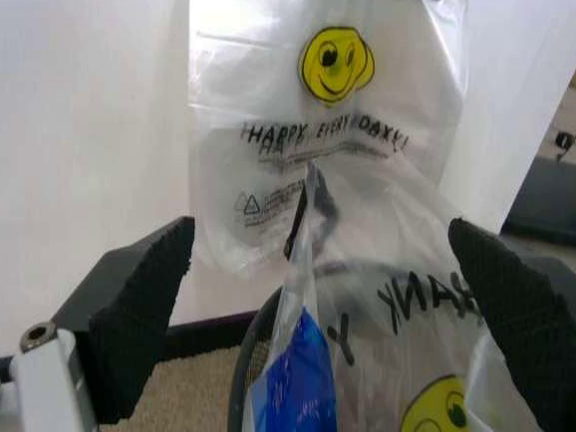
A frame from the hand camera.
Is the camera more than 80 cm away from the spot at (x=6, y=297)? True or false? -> False
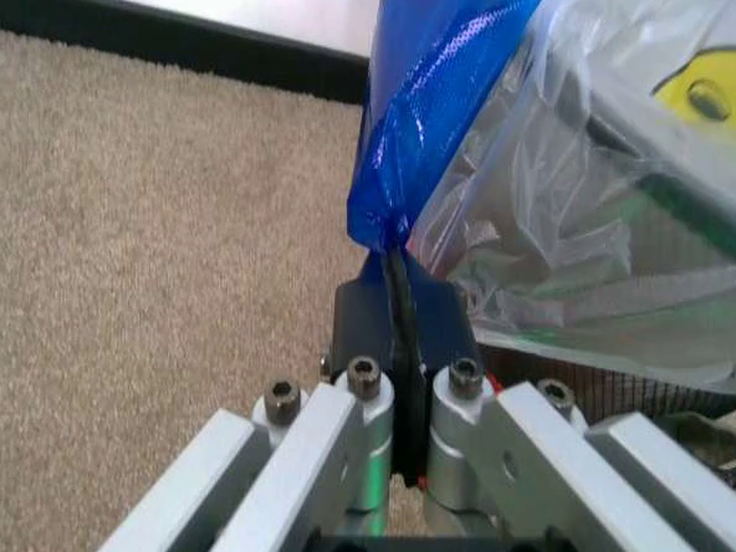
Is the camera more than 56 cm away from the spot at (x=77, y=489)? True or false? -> False
